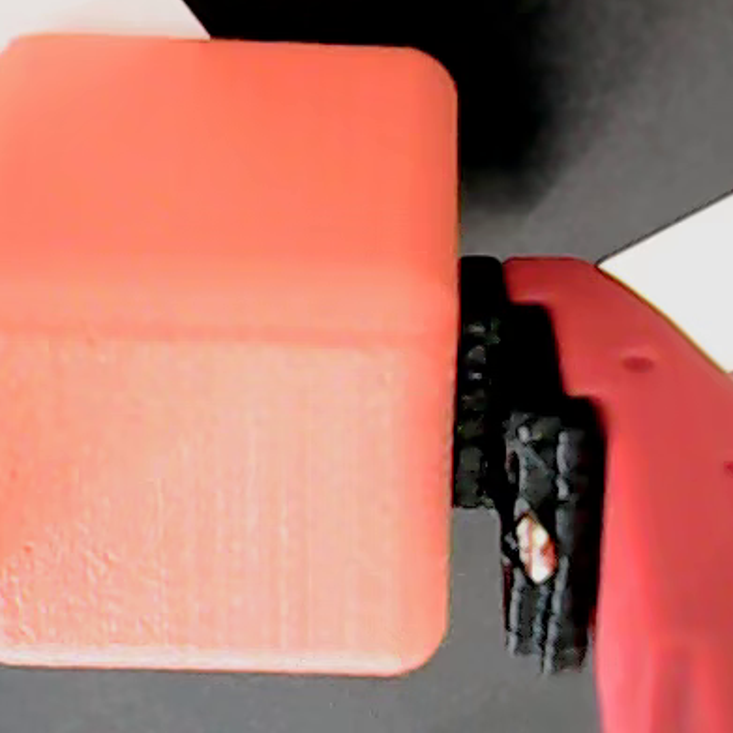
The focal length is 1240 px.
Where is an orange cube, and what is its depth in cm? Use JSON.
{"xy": [190, 293], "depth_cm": 10.4}
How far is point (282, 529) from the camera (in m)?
0.113
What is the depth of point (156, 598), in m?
0.114
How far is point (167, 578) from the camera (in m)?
0.114
